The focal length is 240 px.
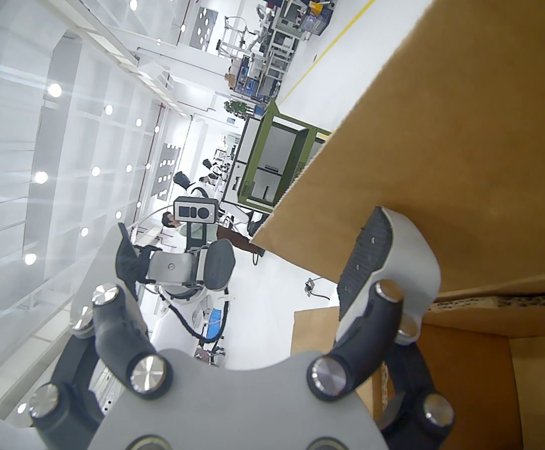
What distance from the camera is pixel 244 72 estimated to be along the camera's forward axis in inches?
204.71

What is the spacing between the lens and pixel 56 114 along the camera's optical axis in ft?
12.322

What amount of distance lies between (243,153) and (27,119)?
4253 mm

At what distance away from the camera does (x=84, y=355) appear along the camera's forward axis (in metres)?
0.069

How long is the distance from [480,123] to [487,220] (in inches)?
1.81

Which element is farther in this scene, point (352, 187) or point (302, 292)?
point (302, 292)

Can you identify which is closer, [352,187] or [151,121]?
[352,187]

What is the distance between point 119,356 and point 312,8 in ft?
15.196

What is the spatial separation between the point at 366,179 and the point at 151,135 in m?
7.599

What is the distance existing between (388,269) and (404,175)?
0.039 meters

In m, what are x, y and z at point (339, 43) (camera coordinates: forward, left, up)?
(2.799, -0.837, 2.231)

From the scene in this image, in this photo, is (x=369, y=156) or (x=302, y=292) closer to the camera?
(x=369, y=156)

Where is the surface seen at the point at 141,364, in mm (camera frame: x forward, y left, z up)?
(55, 31, -33)

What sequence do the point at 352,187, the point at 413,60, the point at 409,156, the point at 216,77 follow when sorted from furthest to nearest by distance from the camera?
the point at 216,77
the point at 352,187
the point at 409,156
the point at 413,60

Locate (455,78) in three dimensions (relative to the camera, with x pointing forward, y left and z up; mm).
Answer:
(63, -51, 40)

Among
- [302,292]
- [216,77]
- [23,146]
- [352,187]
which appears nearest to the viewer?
[352,187]

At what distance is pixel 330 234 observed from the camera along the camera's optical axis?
0.469ft

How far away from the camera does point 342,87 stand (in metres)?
2.407

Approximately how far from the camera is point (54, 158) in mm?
4035

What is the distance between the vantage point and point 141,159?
6382mm

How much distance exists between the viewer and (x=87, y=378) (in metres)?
0.068

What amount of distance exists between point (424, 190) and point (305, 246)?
83 mm

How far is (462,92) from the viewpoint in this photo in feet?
0.215
